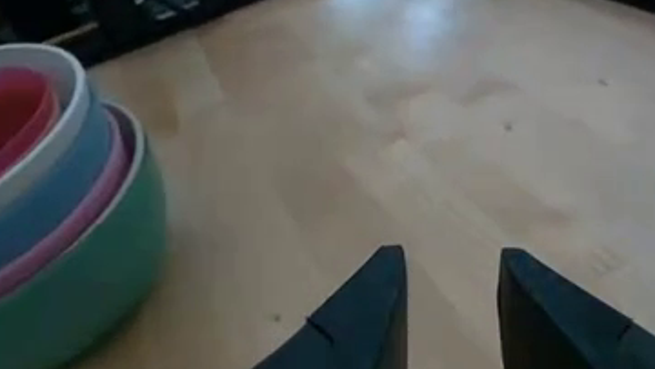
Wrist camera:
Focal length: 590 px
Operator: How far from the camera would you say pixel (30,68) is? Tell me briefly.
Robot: From the lens, pixel (30,68) is about 30.5cm away.
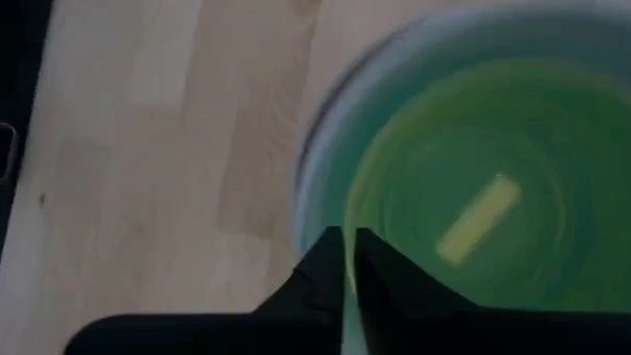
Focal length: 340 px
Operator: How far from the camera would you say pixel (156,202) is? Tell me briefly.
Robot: From the lens, pixel (156,202) is about 23.7cm away.
